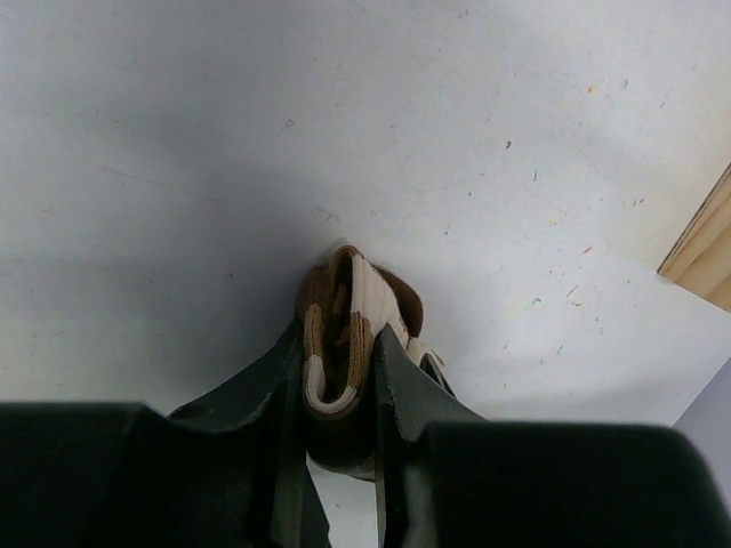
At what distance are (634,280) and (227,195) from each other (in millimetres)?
275

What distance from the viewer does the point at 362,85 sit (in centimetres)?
12.5

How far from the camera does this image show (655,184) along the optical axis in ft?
0.785

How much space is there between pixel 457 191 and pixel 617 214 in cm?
12.1

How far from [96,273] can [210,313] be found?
0.114 feet

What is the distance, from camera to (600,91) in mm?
177

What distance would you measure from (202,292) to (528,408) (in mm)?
256

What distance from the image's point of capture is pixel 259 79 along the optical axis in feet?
0.363

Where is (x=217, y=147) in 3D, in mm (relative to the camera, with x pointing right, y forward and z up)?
(-38, 114, 33)

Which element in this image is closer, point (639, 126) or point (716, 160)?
point (639, 126)

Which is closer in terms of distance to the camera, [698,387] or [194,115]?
[194,115]

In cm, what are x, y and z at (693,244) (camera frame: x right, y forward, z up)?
(21.4, 28.7, 2.1)

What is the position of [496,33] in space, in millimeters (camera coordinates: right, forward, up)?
(41, 138, 76)

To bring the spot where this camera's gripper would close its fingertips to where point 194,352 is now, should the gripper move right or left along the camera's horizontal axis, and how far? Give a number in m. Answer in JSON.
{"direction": "left", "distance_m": 0.049}

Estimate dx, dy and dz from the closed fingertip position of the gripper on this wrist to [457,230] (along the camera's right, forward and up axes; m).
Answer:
(0.043, 0.028, 0.036)

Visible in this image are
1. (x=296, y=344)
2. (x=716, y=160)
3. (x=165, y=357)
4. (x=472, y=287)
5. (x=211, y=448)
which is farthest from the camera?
(x=716, y=160)

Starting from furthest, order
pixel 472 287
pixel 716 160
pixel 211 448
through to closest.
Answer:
pixel 716 160
pixel 472 287
pixel 211 448

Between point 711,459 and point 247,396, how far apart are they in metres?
0.070

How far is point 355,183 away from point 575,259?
15.1 centimetres

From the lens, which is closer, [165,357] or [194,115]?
[194,115]

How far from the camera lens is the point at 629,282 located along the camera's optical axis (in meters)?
0.289

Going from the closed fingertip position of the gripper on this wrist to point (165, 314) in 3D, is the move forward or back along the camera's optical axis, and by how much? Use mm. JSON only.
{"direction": "back", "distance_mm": 18}

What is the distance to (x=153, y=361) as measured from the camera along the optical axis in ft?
0.452

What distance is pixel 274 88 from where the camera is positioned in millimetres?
114

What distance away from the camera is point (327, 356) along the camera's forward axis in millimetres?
129

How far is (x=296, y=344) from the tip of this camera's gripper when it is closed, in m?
0.033

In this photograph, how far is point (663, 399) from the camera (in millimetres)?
505
